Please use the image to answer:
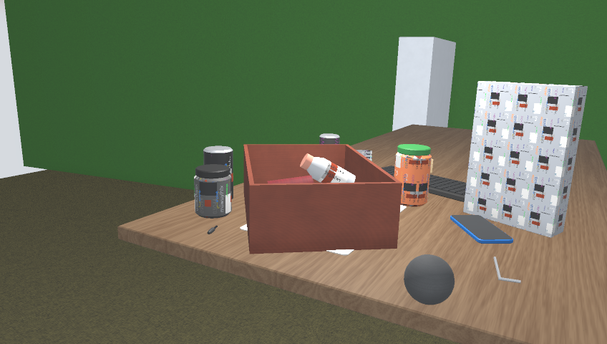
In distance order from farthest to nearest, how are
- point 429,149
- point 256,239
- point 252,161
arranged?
point 252,161 → point 429,149 → point 256,239

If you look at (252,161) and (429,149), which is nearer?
(429,149)

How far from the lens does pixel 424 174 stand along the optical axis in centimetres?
102.6

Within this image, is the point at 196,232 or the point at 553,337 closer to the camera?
the point at 553,337

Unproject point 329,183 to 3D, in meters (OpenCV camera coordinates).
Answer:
(0.044, 0.020, 0.761)

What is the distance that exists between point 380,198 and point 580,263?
0.352m

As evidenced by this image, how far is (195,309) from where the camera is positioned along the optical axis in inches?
91.74

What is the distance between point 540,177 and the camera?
87.8 centimetres

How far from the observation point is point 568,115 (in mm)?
826

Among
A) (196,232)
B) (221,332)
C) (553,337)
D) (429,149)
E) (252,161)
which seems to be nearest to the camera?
(553,337)

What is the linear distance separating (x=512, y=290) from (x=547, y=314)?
0.218 ft

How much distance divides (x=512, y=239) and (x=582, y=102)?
0.286 m

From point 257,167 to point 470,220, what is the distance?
0.503 m

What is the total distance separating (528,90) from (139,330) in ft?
6.437

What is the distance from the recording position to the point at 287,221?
76.3cm

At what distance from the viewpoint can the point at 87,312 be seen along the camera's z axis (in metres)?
2.270

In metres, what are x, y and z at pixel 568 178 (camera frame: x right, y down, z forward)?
(0.510, 0.013, 0.875)

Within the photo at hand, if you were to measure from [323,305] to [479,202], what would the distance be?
5.166 ft

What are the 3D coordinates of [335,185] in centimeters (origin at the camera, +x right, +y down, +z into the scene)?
(5.3, 2.3, 76.1)

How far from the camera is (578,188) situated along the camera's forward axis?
125.8cm

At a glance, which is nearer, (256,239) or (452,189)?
(256,239)

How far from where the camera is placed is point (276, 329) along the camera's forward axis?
217.4 cm

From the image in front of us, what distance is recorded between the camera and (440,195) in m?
1.140
